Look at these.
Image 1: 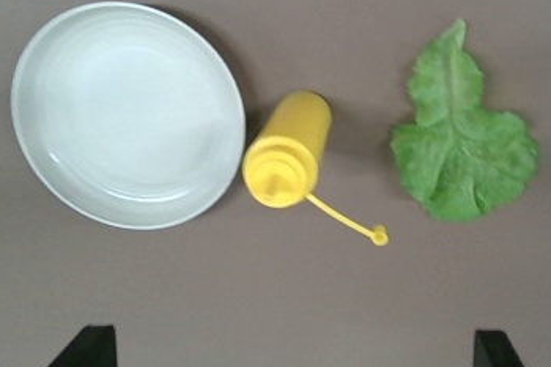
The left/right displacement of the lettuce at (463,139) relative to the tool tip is 4.6 inches to the right.
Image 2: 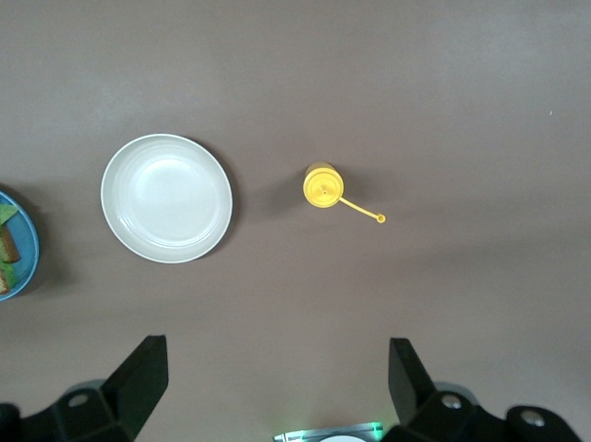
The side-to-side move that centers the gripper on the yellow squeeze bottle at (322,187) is 1.2 inches to the right.
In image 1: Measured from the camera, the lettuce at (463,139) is 20.0 inches away.
